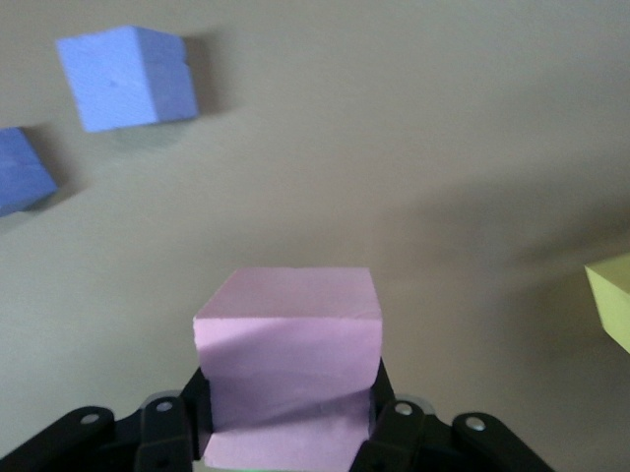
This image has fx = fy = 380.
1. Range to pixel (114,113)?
255 mm
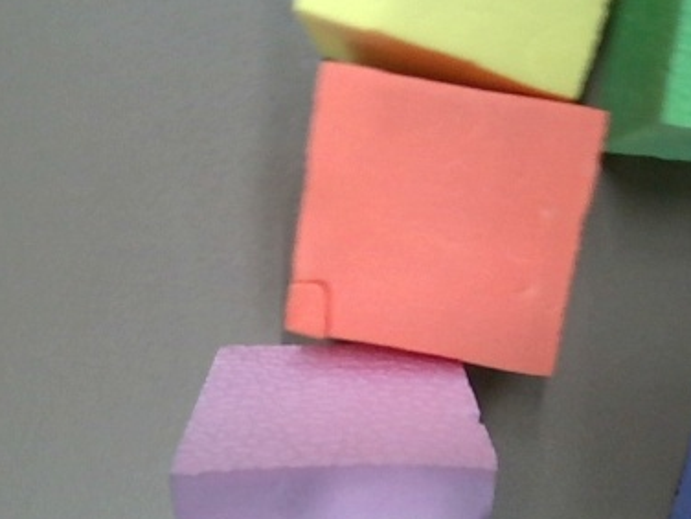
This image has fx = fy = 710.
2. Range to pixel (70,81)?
217 mm
